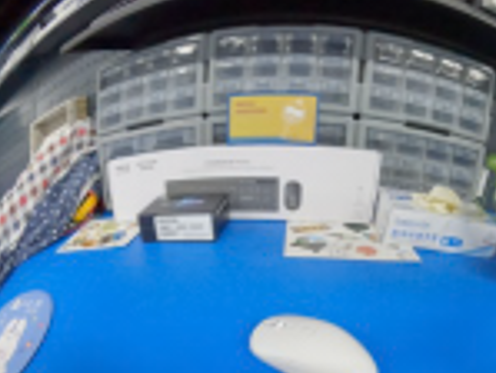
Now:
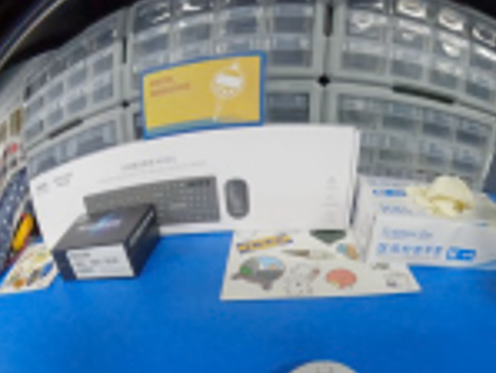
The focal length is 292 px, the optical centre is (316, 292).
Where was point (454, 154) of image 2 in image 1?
[450, 174]
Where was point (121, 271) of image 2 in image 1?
[203, 236]
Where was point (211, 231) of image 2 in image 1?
[269, 218]
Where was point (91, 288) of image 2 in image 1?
[171, 248]
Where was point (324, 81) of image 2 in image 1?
[357, 117]
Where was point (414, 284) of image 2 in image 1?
[417, 258]
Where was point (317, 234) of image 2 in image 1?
[348, 226]
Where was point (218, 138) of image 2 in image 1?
[283, 151]
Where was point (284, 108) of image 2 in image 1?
[327, 134]
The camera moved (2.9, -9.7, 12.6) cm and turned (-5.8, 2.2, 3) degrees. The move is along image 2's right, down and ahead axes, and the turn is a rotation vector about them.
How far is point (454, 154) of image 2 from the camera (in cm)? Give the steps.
Match in image 1: (450, 174)
Lens distortion: too large to triangulate
Depth by eye ≈ 38.4 cm
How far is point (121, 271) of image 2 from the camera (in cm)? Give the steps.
Match in image 1: (203, 236)
Lens distortion: too large to triangulate
Depth by eye ≈ 28.6 cm
